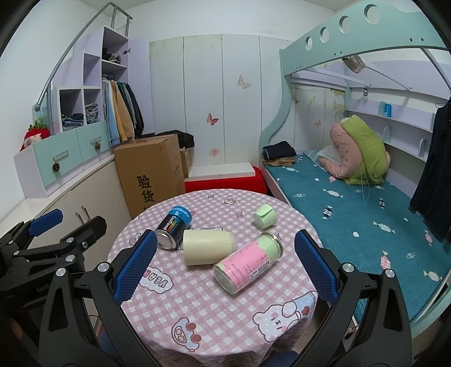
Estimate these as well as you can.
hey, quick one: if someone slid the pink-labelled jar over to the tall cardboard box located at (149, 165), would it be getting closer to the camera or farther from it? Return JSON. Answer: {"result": "farther"}
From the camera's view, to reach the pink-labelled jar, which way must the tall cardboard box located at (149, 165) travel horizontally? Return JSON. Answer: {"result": "right"}
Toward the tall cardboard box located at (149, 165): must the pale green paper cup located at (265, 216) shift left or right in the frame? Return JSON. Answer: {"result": "left"}
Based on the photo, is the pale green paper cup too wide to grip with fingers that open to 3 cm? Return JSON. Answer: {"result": true}
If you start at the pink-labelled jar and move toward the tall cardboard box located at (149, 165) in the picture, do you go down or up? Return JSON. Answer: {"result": "up"}
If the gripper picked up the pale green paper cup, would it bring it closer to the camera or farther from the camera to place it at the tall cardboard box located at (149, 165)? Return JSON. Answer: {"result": "farther"}
